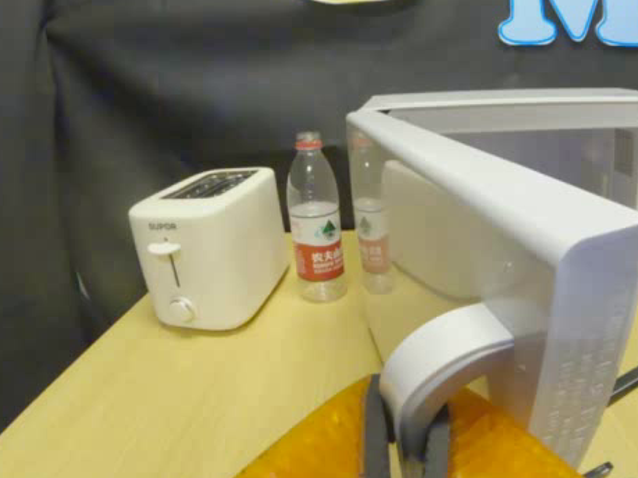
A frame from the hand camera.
Would the point at (x=128, y=202) be more than 1500 millimetres from the camera in this shot?
Answer:
No.
Estimate the distance between the camera and the white toaster located at (x=209, y=263). Give it in millimetres. Number only.
Answer:
495
Which is closer: the point at (x=293, y=53), the point at (x=623, y=261)?
Answer:
point at (x=623, y=261)
Which would the camera see as farther away: the point at (x=324, y=131) or the point at (x=552, y=381)?
Answer:
point at (x=324, y=131)
Give the depth of the point at (x=492, y=473) relative to the camera. Give it in millimetres. Number only.
Answer:
88
How far is the point at (x=192, y=343) from where the picture was taken? Give it in millimetres. Number only.
Answer:
519
Tell me the distance between the point at (x=492, y=473) and the white toaster located at (x=209, y=263). Give it in millimetres. Number only.
Answer:
440
